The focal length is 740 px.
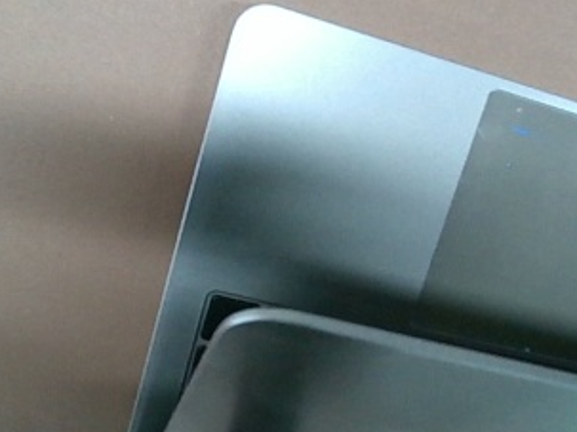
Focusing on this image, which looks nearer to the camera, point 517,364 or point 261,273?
point 517,364

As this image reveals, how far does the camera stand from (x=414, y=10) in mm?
233

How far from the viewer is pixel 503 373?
14.6cm

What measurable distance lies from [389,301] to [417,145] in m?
0.054

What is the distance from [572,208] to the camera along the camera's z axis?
25.4 centimetres

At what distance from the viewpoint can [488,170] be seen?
0.804 feet

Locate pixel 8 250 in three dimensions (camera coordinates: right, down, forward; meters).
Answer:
(-0.088, 0.011, 0.234)

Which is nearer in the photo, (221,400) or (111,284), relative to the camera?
(221,400)

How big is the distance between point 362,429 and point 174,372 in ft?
0.335

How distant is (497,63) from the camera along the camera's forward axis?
0.242 m

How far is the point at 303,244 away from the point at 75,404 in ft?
0.314

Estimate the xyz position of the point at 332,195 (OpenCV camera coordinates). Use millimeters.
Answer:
(14, -7, 239)

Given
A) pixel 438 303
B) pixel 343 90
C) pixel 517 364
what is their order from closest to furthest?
pixel 517 364, pixel 343 90, pixel 438 303

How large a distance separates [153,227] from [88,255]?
0.023 meters

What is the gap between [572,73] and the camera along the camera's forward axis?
246 millimetres

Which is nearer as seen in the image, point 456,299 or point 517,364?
point 517,364

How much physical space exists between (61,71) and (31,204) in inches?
1.67

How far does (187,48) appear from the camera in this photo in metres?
0.226

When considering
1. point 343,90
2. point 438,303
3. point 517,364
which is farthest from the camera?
point 438,303

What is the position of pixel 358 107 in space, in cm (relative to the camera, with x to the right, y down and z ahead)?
(2.2, -3.4, 23.3)

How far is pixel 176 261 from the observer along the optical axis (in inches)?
9.35

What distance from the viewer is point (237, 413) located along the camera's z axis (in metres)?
0.158

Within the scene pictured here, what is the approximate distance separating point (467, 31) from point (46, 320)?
0.543 feet
